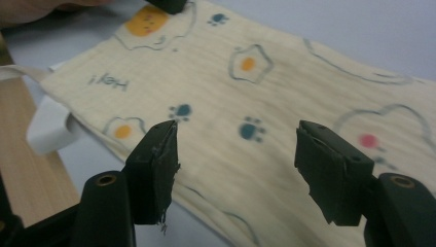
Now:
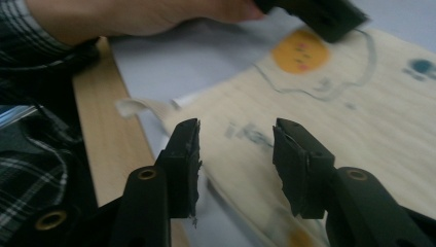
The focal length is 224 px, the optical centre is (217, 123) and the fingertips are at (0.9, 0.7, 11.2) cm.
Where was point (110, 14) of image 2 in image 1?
out of view
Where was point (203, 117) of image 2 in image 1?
[72, 75]
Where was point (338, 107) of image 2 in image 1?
[168, 52]
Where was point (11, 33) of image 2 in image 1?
out of view
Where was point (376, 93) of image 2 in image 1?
[192, 39]
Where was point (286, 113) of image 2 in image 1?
[132, 62]
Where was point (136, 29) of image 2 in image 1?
[13, 16]
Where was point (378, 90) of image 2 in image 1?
[194, 37]
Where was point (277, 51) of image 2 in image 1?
[130, 23]
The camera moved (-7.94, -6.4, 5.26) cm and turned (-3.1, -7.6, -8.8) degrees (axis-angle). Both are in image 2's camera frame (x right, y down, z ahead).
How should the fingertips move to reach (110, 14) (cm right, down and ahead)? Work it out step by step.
In image 1: out of view, so can't triangulate
Estimated depth ≈ 16.3 cm
Right of the camera = (x - centre x) * depth / focal length = (110 - 217) * 16.3 / 224 = -7.8 cm
Down from the camera = (y - centre y) * depth / focal length = (14 - 123) * 16.3 / 224 = -7.9 cm
Offset = (right, down, depth) - fingertips = (-7.8, -7.9, 16.3) - (0.9, 0.7, 11.2) = (-8.7, -8.6, 5.1) cm
Is that point where the fingertips would close? no
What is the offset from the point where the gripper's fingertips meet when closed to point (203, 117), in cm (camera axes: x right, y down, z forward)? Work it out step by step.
In image 1: (72, 75)
Lens distortion: small
Without the rotation = (72, 75) rotated by (3.1, 7.6, 8.8) degrees = (118, 48)
Disparity in x = 118 - 203 = -85 px
Pixels from centre = 118 - 217 = -99 px
Depth = (focal length * move right - pixels from centre * move ahead) / disparity = (224 * (-7.94) - (-99) * 5.26) / (-85) = (-1778.56 - (-520.74)) / (-85) = -1257.82 / (-85) = 14.8 cm
Right of the camera = (x - centre x) * depth / focal length = (203 - 217) * 14.8 / 224 = -0.9 cm
Down from the camera = (y - centre y) * depth / focal length = (117 - 123) * 14.8 / 224 = -0.4 cm
Offset = (right, down, depth) - fingertips = (-0.9, -0.4, 14.8) - (0.9, 0.7, 11.2) = (-1.8, -1.1, 3.6) cm
Is that point where the fingertips would close? no
